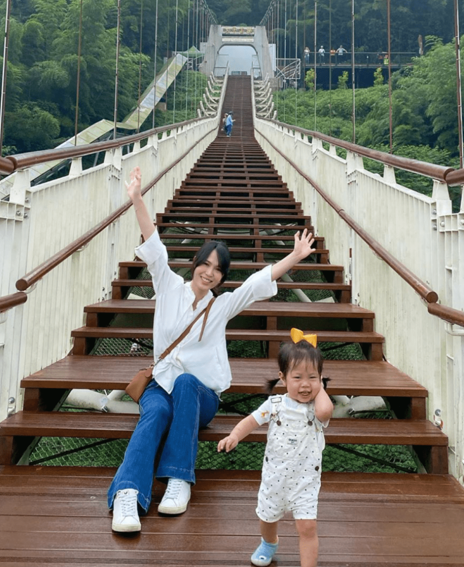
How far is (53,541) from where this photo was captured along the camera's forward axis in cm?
180

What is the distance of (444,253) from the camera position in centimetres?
245

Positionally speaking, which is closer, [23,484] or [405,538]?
[405,538]

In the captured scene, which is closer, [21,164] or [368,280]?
[21,164]

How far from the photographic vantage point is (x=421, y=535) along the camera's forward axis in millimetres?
1849

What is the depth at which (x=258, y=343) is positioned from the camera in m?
7.95

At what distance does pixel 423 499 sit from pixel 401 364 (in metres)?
1.01

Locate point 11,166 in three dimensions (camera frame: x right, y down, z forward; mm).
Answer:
(-873, -465, 2367)

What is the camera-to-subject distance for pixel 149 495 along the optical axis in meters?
1.97

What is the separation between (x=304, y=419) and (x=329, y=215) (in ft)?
11.6

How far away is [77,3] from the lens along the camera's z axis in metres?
23.6

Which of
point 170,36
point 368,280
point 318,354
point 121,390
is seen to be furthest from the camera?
point 170,36

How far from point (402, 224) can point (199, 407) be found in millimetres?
1542

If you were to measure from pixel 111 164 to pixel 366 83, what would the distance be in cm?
5071

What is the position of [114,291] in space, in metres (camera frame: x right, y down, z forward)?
(-0.82, 0.06, 4.21)

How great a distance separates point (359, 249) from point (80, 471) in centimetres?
237

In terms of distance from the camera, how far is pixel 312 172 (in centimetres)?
629

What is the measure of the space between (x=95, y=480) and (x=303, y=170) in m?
5.26

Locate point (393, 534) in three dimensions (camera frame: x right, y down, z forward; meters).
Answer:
(0.50, 0.78, 1.86)

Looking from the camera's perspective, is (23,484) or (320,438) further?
(23,484)

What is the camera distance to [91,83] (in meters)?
23.0

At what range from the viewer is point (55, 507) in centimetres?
202

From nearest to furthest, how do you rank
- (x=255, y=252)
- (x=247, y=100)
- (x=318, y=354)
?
1. (x=318, y=354)
2. (x=255, y=252)
3. (x=247, y=100)
